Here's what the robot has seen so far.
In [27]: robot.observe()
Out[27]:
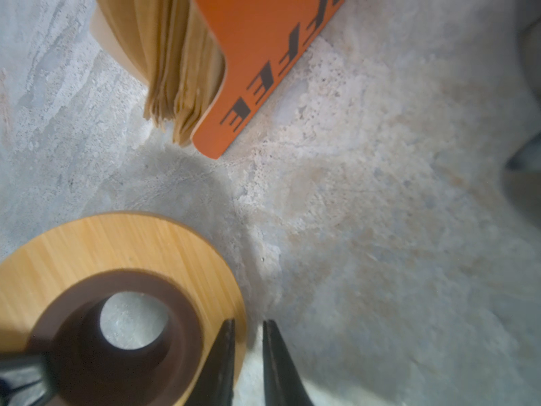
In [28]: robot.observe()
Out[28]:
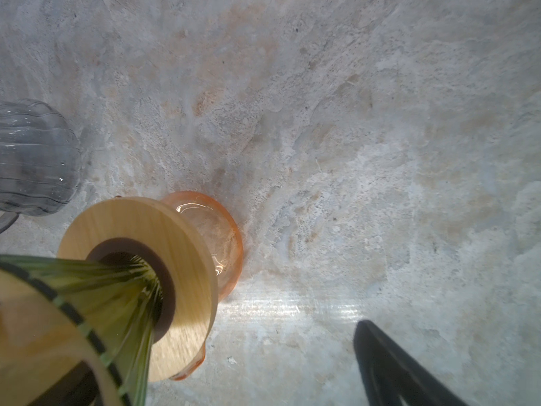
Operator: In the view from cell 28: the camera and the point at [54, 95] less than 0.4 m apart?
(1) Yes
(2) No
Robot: (1) Yes
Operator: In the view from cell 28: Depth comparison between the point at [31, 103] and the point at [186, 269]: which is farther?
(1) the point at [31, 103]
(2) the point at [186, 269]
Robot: (1) the point at [31, 103]
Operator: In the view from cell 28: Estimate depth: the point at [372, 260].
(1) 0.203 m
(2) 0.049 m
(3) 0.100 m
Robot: (1) 0.203 m
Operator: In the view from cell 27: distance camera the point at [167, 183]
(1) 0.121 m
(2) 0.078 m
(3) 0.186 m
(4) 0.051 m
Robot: (1) 0.121 m
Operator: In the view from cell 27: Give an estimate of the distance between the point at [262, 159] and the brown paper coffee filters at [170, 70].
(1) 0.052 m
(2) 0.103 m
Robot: (1) 0.052 m
